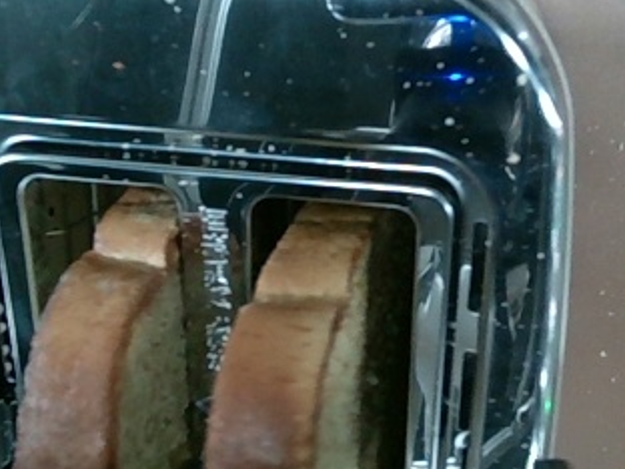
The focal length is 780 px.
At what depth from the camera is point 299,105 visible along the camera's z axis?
0.154 meters

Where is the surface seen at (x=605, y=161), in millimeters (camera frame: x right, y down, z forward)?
(127, -32, 322)

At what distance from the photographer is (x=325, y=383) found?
14.2 centimetres

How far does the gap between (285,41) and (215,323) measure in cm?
6.5

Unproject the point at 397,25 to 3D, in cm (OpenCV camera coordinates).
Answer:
(1.6, -4.0, 14.5)

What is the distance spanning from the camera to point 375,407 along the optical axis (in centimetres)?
17.4

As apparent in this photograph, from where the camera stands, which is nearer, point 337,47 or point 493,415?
point 337,47

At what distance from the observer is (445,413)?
174 mm

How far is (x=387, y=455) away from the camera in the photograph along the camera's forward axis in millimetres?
191

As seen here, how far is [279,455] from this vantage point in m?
0.135

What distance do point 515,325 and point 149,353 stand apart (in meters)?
0.075

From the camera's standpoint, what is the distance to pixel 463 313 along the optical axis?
0.539 ft

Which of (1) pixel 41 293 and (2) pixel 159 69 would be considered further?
(1) pixel 41 293

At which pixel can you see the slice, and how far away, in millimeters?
(299, 391), 138 millimeters

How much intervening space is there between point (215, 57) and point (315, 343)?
0.193ft

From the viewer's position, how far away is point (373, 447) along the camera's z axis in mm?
178

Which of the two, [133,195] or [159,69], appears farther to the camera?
[133,195]

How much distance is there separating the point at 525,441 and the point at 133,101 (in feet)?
0.369
